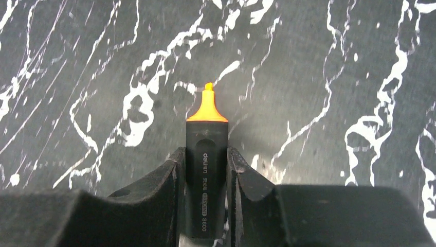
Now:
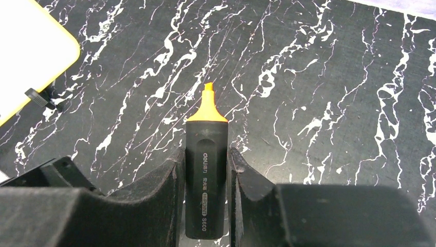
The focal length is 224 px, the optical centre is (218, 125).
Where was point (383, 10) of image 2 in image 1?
out of view
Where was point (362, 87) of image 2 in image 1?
[319, 125]
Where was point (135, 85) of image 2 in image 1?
out of view
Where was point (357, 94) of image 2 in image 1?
[309, 141]
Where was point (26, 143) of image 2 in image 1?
out of view
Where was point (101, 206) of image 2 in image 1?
on the gripper
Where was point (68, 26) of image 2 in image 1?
out of view
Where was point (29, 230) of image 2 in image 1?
on the gripper
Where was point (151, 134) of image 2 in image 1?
out of view
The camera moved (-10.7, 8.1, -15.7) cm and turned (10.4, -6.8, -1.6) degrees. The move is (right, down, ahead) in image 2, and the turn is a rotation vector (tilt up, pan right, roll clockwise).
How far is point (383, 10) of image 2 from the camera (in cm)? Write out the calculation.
Same point in image 1: out of view, so can't triangulate
Depth: about 32.8 cm
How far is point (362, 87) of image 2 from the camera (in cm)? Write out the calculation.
Same point in image 1: (319, 125)
Lens distortion: small
With the camera's turn undone = (319, 125) rotated by (-10.4, 6.8, 1.6) degrees = (355, 171)
Disparity in y = 171 - 87 = 84 px
Pixels from centre = 171 - 125 = 46 px
Depth = (focal length * move down - pixels from centre * move ahead) / disparity = (224 * 8.1 - 46 * (-15.7)) / 84 = (1814.4 - (-722.2)) / 84 = 2536.6 / 84 = 30.2 cm
